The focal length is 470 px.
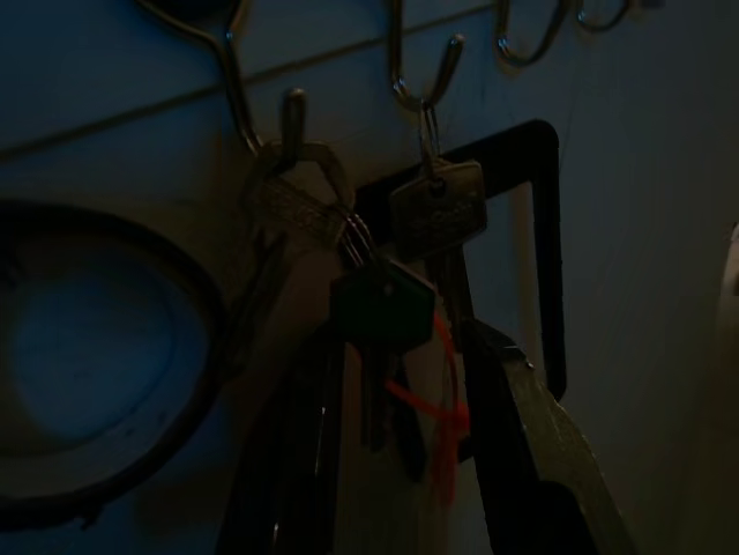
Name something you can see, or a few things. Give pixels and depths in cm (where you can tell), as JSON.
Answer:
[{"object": "metal hook", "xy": [295, 123], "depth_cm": 8.4}, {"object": "keys", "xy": [381, 305], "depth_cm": 9.4}, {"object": "red tag", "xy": [445, 451]}]

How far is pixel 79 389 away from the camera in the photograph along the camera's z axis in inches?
3.33

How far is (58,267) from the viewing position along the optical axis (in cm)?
7.7

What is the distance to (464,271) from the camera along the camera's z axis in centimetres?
13.1

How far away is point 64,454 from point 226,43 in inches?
3.06

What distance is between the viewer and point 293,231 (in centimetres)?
9.2

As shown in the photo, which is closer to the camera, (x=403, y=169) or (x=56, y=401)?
(x=56, y=401)

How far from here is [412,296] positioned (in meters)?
0.09

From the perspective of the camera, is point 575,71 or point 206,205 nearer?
point 206,205

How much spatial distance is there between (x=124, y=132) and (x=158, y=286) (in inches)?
1.05

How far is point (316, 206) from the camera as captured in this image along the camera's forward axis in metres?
0.09

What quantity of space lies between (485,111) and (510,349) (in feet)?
0.23

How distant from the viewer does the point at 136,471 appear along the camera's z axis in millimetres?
88

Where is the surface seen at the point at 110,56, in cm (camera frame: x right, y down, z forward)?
(-4.0, -3.3, 7.1)

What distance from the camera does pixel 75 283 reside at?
0.08 m

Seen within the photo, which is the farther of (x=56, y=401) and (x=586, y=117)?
(x=586, y=117)

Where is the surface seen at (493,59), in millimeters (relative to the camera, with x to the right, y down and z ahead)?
(31, -57, 123)

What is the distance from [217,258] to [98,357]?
0.03 metres
